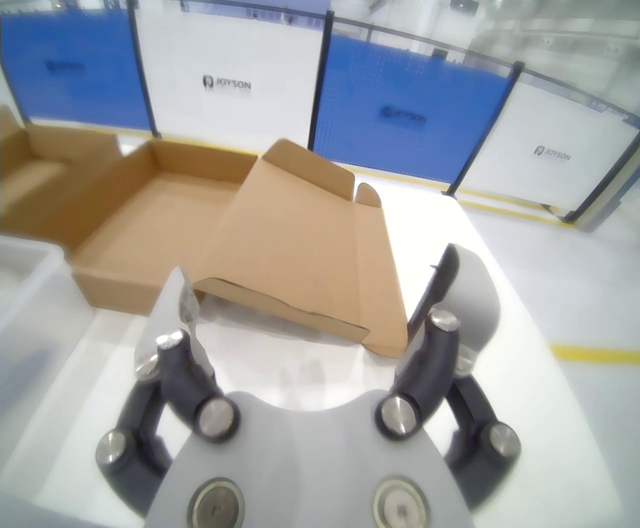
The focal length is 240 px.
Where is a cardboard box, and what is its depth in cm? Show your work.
Pixel: (274, 233)
Edge pixels: (67, 202), (392, 257)
Apparent size = √((392 - 67)² + (257 - 202)²) = 330 px
Real size ≈ 48.2 cm
Distance = focal length · real size / apparent size = 240 · 48.2 / 330 = 35.1 cm
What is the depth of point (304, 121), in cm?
212.7
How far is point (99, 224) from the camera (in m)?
0.362
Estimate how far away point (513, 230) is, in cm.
219.3
